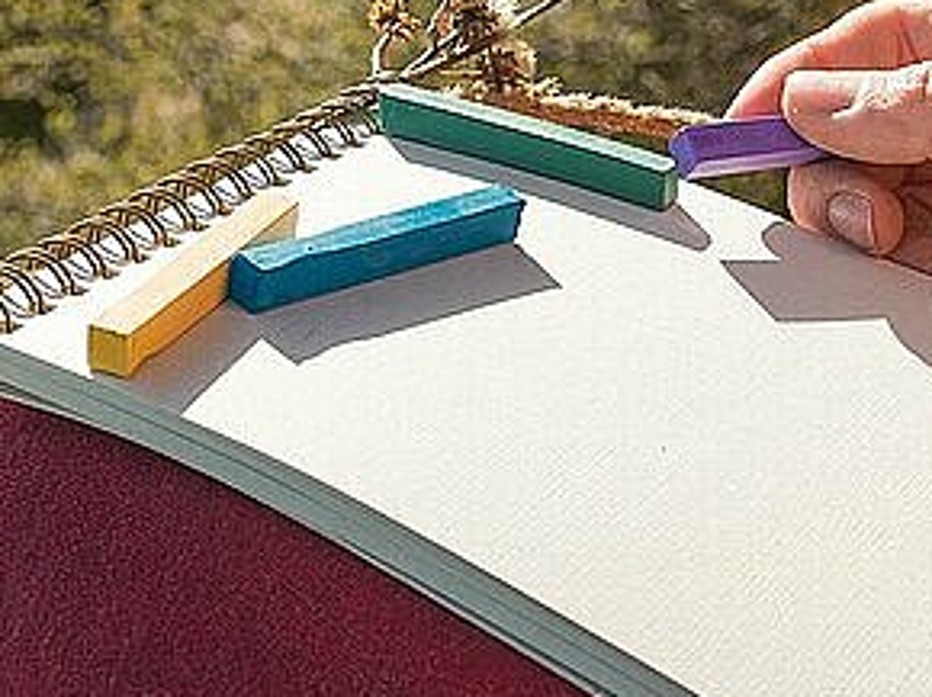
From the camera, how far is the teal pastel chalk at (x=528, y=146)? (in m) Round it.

0.61

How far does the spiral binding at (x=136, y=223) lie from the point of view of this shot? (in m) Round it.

0.58

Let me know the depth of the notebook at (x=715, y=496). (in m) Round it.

0.53

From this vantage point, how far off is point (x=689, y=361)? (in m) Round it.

0.55

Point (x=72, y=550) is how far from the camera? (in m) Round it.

0.53

